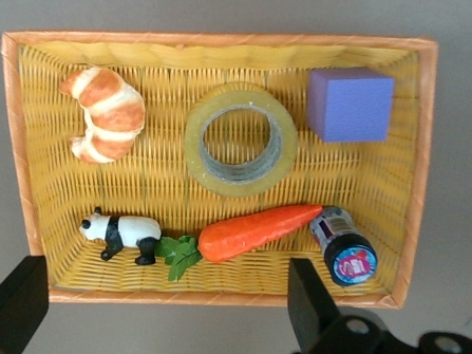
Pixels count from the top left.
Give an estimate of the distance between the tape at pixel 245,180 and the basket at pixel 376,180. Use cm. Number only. 15.0
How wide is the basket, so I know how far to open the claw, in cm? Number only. 27.5
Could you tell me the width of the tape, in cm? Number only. 11.1
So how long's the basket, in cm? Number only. 39.5
